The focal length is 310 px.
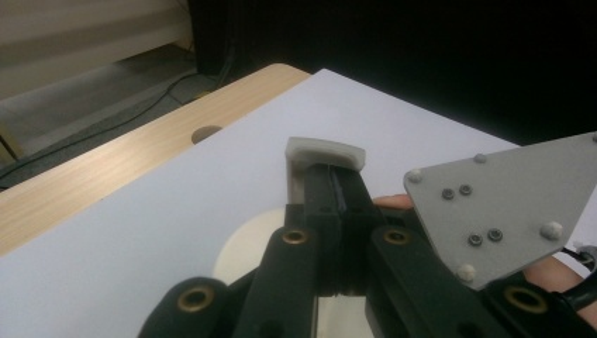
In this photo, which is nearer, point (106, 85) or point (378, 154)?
point (378, 154)

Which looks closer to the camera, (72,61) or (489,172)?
(489,172)

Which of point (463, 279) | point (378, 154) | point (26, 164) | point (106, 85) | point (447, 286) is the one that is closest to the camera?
point (447, 286)

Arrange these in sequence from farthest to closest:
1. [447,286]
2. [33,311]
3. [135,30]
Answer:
[135,30]
[33,311]
[447,286]

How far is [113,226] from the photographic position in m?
0.276

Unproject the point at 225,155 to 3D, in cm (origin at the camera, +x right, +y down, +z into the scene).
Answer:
(-8.5, -1.6, 35.8)

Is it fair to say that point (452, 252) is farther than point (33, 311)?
No

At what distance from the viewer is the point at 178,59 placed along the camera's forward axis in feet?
6.351

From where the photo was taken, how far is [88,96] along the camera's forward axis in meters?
1.569

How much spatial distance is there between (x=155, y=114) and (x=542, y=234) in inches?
65.24

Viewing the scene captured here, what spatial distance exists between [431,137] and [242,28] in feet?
3.565

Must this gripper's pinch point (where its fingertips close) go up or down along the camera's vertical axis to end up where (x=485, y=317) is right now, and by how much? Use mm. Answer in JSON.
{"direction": "down", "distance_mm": 17}

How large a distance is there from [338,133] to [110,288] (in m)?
0.300

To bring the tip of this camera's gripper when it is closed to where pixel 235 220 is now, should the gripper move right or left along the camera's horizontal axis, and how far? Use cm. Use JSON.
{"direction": "left", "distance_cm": 7.0}

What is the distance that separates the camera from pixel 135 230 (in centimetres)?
27.6

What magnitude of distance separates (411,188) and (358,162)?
1.30 inches

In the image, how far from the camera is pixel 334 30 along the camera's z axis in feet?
2.199

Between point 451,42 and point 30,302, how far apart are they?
651 millimetres

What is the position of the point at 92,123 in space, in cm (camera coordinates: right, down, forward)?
(-97.2, -21.7, 142.9)

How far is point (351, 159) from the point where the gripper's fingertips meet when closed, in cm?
1.5

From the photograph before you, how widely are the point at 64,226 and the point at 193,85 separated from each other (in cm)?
161.4

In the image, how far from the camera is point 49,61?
117.7cm

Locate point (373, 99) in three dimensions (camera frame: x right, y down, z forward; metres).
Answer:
(0.119, -0.111, 0.483)

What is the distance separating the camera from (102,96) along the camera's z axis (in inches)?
62.31

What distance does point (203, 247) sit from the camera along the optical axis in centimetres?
27.1

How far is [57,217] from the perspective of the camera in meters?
0.303

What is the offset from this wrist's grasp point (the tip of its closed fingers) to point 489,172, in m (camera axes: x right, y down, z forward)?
(0.068, -0.006, 0.010)
